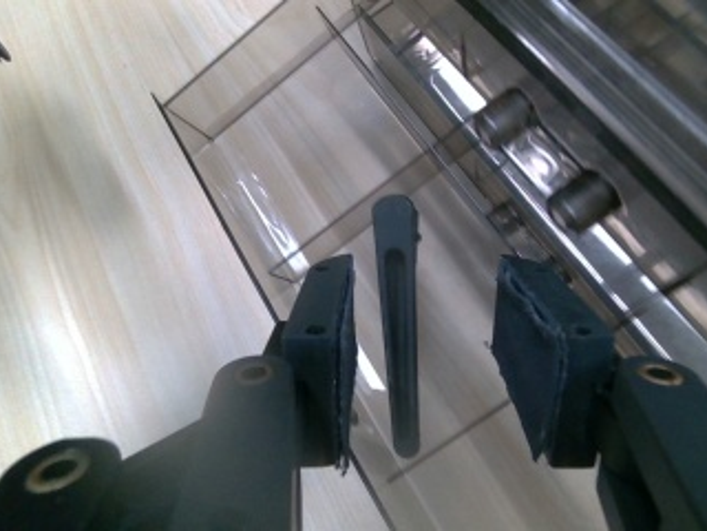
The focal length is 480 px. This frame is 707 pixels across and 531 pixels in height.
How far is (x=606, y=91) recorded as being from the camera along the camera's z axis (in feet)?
0.262

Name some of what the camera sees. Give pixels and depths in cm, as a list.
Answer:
- open drawer (248,175): 22.4 cm
- black pen (398,321): 13.2 cm

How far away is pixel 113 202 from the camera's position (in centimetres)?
24.4

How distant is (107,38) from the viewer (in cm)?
27.5

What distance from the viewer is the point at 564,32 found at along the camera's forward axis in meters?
0.085

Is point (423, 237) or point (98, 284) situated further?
point (98, 284)

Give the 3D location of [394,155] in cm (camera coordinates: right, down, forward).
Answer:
(1.8, -4.7, 20.4)

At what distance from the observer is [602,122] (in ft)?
0.271

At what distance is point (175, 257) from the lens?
0.736 ft

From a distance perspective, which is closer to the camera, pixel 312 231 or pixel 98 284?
pixel 312 231

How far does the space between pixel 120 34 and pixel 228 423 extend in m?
0.281

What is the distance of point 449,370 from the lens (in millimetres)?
175

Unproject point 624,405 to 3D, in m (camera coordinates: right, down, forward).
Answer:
(0.035, 0.018, 0.060)

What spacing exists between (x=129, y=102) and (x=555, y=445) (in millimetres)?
264

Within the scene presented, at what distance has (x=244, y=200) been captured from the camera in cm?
22.1

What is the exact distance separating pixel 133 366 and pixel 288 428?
180 millimetres

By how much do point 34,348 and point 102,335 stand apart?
3.8 centimetres

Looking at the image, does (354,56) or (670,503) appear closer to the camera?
(670,503)
